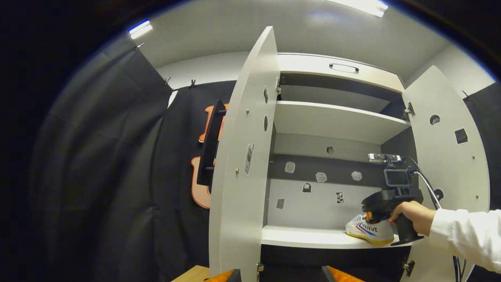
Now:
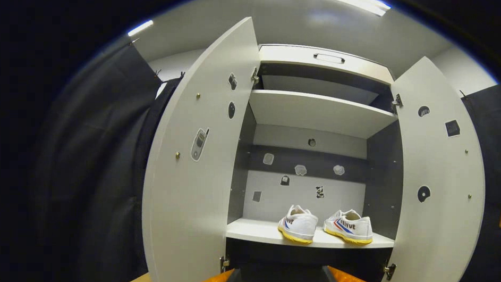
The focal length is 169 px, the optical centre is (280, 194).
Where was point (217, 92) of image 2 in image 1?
[257, 106]
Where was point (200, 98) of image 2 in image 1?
[248, 113]
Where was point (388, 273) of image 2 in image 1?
[407, 270]
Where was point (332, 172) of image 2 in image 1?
[350, 178]
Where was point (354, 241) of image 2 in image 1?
[376, 242]
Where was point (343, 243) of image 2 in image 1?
[366, 245]
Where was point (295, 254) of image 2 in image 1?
[319, 257]
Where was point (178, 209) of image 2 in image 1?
[236, 221]
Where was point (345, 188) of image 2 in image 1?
[363, 192]
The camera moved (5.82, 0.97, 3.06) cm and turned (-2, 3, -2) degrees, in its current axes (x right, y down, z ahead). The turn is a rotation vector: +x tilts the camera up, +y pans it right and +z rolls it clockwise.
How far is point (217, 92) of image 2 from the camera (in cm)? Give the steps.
In image 1: (257, 106)
Lens distortion: too large to triangulate
Depth ~ 22.5 cm
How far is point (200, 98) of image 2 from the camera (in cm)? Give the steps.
In image 1: (248, 113)
Lens distortion: too large to triangulate
Depth ~ 18.2 cm
